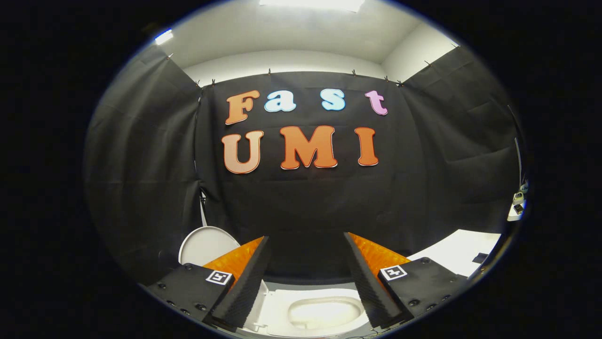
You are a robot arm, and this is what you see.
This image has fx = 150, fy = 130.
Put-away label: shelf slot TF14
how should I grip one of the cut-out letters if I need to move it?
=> Pinch it lightly by an edge and pull slowly so it doesn't bend or tear.
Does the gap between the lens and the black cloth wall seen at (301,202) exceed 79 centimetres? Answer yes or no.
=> Yes.
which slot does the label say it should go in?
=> Shelf slot TF14
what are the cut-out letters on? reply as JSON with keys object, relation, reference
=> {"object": "cut-out letters", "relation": "on", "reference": "black cloth backdrop"}
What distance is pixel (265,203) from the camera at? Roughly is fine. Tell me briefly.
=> Approximately 110 centimetres.
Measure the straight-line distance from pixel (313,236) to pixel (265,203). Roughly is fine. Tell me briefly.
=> Around 46 centimetres, point to point.
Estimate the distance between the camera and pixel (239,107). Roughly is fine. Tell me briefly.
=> Close to 109 centimetres.
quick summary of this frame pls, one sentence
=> A fisheye view past two orange-and-black gripper fingers shows black cloth hung around a room with colourful letters spelling "Fast UMI", and white objects below.
